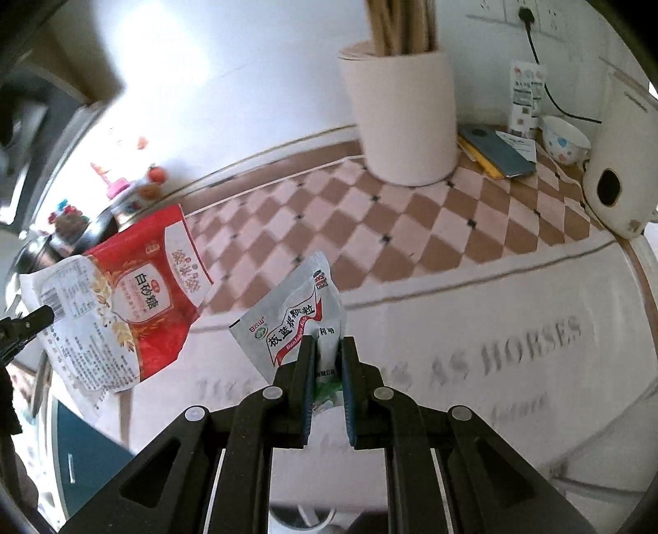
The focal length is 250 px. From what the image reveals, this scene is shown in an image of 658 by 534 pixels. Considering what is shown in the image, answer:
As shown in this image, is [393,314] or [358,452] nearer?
[358,452]

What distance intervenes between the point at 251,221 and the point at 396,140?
267mm

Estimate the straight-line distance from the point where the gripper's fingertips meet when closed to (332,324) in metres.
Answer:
0.013

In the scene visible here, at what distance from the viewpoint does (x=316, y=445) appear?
21.3 centimetres

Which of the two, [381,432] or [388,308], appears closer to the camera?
[381,432]

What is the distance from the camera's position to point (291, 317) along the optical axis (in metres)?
0.144

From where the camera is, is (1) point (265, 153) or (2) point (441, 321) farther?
(1) point (265, 153)

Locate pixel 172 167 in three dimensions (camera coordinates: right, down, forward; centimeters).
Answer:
(-35.4, -25.4, 45.7)

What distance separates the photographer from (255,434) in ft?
0.180

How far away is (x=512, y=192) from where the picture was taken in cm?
28.9

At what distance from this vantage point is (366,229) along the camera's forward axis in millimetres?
331

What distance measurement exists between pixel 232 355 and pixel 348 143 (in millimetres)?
418

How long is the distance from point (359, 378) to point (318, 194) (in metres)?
0.353

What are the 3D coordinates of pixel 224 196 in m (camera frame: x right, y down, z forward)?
(-0.219, -0.175, 0.483)

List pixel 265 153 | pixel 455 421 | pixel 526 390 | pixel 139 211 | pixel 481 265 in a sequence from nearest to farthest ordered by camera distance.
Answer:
pixel 455 421, pixel 526 390, pixel 481 265, pixel 265 153, pixel 139 211

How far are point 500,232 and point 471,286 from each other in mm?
94

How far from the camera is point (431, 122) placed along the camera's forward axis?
25.9 cm

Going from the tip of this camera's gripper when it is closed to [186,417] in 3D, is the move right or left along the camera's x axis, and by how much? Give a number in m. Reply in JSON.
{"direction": "left", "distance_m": 0.044}

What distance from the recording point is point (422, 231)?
306mm

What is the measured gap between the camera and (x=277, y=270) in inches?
13.34

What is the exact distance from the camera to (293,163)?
0.454 m

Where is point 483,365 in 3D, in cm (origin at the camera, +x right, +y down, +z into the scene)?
(15.2, 8.5, 20.5)

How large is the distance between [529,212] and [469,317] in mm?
194

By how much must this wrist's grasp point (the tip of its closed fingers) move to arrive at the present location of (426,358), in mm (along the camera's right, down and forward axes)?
(95, 42, 99)

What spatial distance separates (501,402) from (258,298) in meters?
0.310

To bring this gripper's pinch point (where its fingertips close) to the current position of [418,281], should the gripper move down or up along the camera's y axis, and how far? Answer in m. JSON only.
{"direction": "up", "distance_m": 0.033}

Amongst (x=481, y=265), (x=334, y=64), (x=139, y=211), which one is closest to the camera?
(x=481, y=265)
